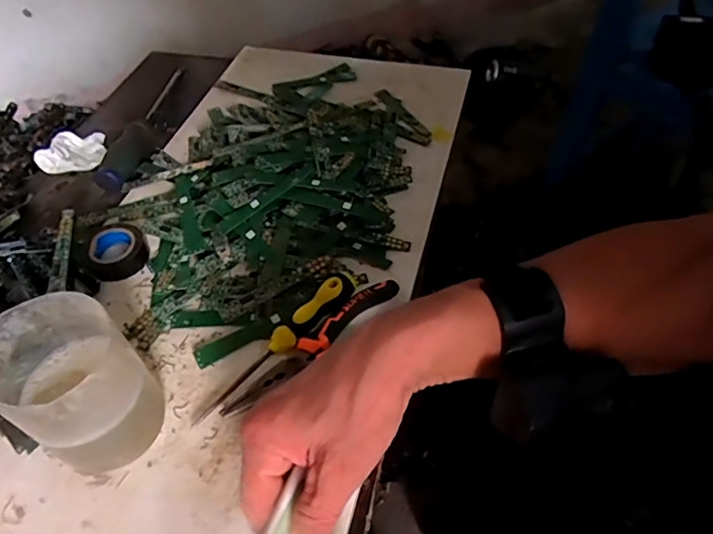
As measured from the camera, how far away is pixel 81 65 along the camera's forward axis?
3.701 feet

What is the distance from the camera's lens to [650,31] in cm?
66.2

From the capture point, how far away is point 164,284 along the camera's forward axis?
436mm

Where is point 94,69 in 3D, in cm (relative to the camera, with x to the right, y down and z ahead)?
(-56.3, -42.5, 114.1)

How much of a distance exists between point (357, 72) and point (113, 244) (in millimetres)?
340

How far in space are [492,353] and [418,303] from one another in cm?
4.8

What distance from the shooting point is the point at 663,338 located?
0.285 meters

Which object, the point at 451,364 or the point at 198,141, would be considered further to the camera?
the point at 198,141

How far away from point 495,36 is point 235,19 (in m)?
0.590

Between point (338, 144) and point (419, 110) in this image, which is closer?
point (338, 144)

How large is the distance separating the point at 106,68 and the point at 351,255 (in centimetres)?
97.1

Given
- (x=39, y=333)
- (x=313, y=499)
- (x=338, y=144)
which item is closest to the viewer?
(x=313, y=499)

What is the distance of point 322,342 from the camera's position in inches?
15.23

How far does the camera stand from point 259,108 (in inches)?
23.13

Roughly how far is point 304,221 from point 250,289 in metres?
0.074

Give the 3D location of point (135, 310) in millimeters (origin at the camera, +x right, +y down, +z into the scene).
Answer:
(-178, 35, 426)

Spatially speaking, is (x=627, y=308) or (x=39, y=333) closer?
(x=627, y=308)

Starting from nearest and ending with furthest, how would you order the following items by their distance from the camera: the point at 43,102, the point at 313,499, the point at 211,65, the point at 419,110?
the point at 313,499
the point at 419,110
the point at 211,65
the point at 43,102

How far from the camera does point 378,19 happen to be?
4.164 feet

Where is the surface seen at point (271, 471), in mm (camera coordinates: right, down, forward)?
(-43, 103, 267)

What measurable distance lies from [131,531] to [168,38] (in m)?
1.082

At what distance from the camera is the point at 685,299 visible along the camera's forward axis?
274 mm

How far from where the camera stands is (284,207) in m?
0.461
